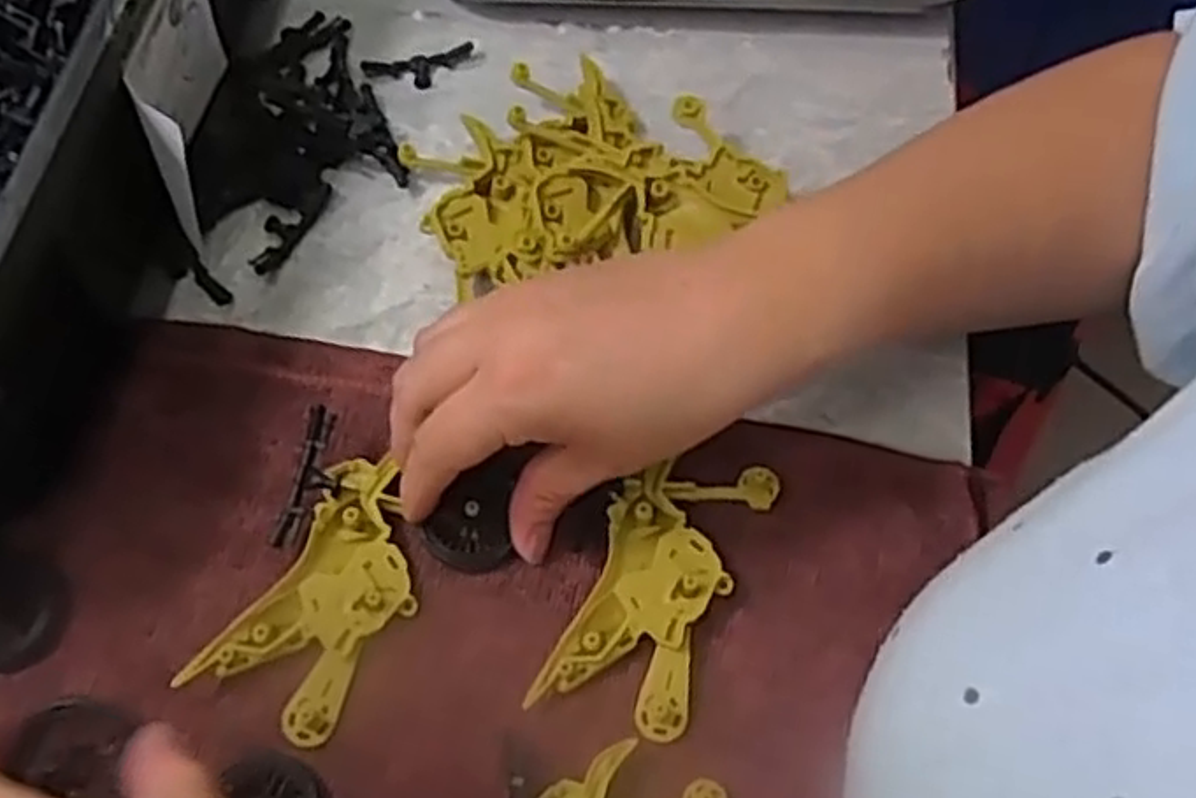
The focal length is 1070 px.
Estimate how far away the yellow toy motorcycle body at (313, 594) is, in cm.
35.5
